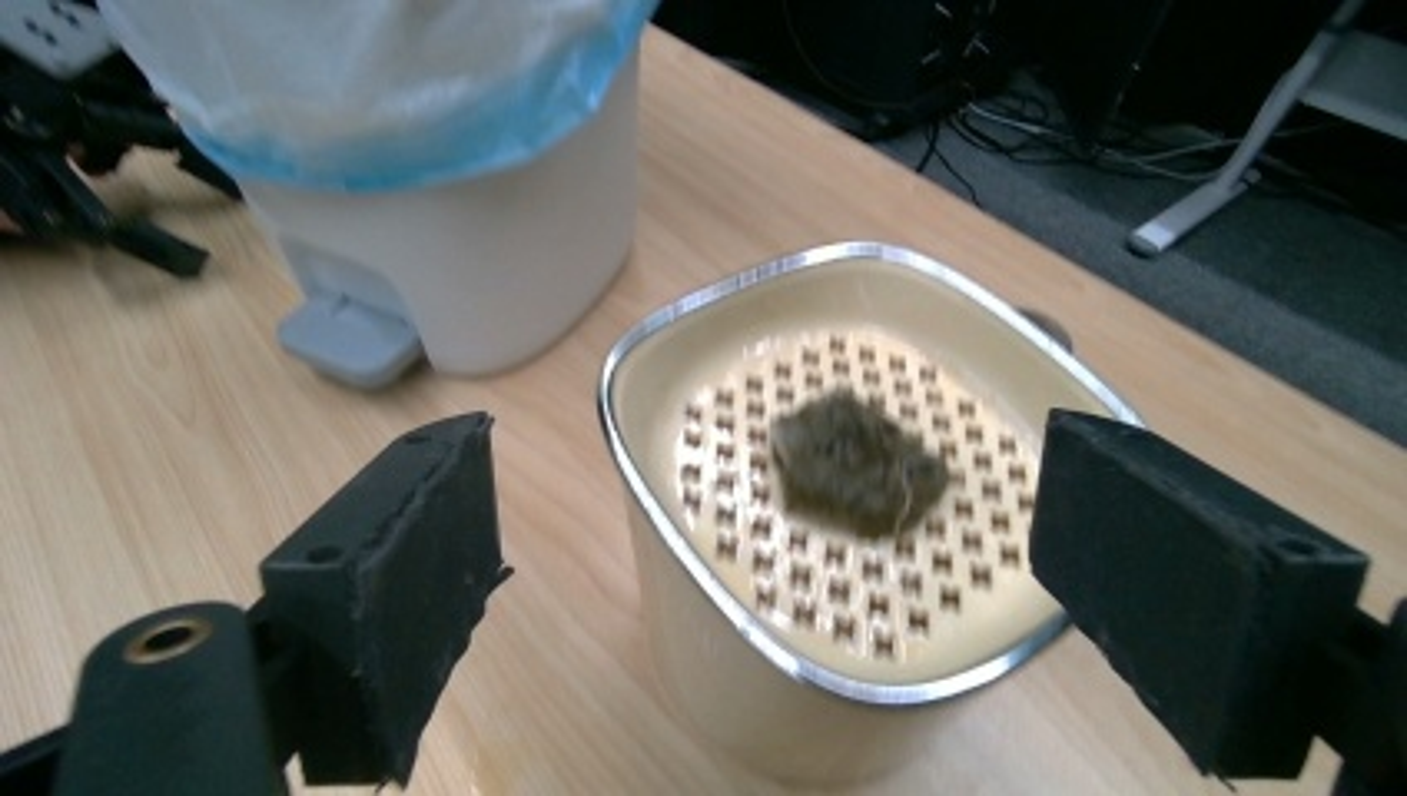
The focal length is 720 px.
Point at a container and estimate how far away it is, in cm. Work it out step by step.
Location: (827, 631)
Endpoints: (657, 313), (1011, 668)
Size in pixels = √((1011 − 657)² + (668 − 313)²) = 501 px
Physical size ≈ 13.8 cm
Depth = focal length × physical size ÷ size in pixels = 720 × 13.8 ÷ 501 = 19.8 cm
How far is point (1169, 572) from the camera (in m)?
0.07
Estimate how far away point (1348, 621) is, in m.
0.06
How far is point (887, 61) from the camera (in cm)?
161.7
